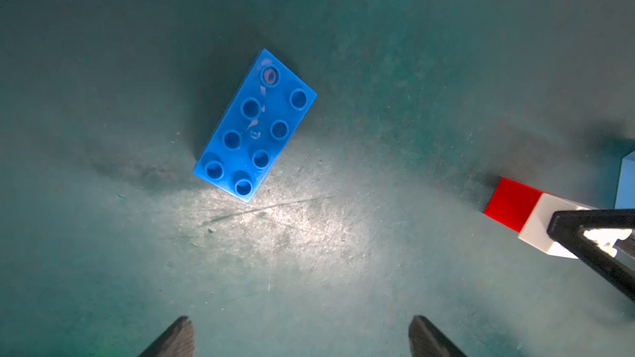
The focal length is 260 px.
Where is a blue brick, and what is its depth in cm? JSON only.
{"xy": [272, 101], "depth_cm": 11.7}
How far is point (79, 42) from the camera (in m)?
0.106
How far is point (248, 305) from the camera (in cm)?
17.8
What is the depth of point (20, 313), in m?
0.139
